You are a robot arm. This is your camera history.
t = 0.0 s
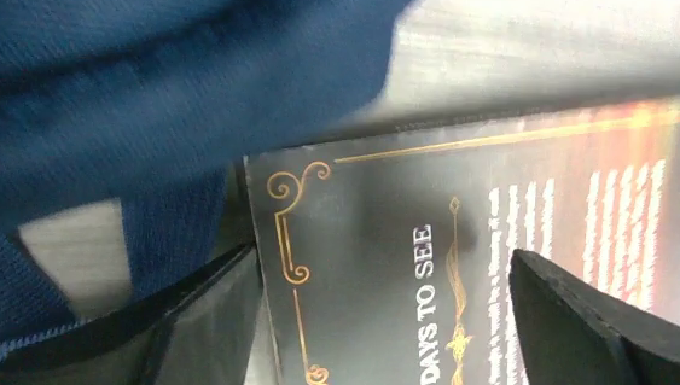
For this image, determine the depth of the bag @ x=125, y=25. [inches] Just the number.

3

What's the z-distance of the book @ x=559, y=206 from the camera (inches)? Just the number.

7

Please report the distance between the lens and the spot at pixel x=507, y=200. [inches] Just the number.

6

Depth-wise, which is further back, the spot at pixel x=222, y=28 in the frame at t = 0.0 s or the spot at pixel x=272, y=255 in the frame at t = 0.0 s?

spot at pixel x=272, y=255 in the frame at t = 0.0 s

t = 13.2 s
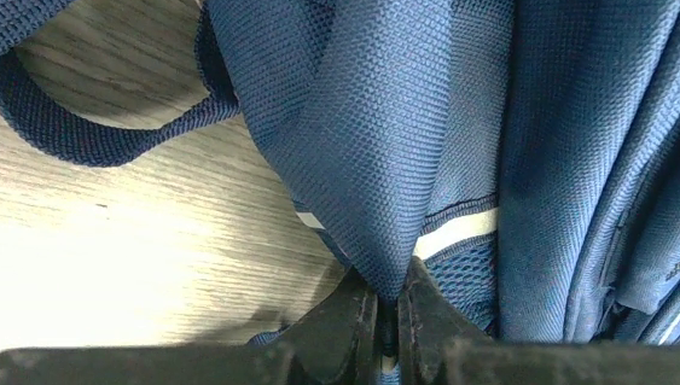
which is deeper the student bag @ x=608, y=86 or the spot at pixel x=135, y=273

spot at pixel x=135, y=273

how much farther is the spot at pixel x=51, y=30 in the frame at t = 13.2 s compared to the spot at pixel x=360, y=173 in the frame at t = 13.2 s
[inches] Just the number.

1

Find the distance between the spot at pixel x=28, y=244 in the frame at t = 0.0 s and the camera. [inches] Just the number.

5

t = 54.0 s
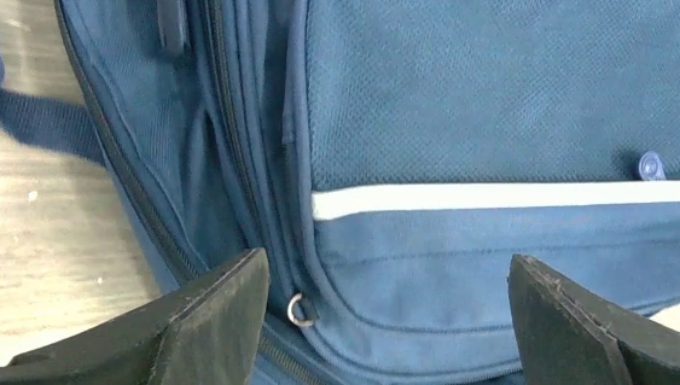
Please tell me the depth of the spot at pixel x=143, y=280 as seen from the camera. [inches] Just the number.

10

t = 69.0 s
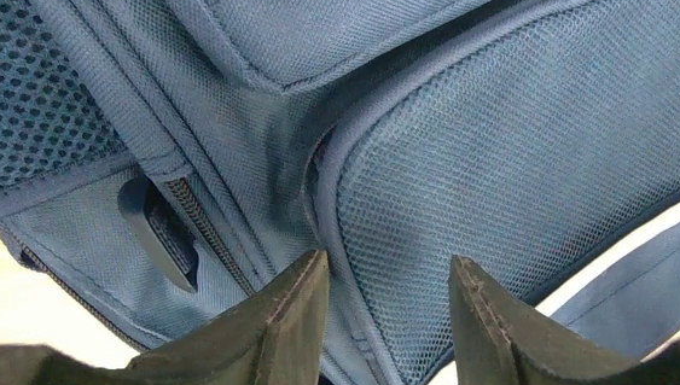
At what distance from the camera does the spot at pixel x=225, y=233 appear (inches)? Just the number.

6

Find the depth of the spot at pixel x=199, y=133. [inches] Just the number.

5

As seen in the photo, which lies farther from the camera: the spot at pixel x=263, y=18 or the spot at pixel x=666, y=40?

spot at pixel x=666, y=40

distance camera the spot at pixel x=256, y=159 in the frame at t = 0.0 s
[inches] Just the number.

6

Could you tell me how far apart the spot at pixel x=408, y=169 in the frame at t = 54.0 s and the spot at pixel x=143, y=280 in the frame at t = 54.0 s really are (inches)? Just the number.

6

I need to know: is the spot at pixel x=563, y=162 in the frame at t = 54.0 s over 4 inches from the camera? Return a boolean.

True

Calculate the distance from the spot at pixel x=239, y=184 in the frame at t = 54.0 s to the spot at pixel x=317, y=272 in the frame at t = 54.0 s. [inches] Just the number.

2

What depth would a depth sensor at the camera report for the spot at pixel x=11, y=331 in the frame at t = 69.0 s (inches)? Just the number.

9

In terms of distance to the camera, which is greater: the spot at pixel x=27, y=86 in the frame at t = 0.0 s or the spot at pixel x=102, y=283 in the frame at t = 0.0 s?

spot at pixel x=102, y=283 in the frame at t = 0.0 s

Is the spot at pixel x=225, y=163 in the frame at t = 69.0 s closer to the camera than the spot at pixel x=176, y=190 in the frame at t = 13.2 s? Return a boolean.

True

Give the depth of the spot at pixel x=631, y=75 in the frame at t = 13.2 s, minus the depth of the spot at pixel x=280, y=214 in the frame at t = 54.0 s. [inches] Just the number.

-4

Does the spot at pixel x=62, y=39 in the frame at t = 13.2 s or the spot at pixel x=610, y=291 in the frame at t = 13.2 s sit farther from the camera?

spot at pixel x=610, y=291 in the frame at t = 13.2 s

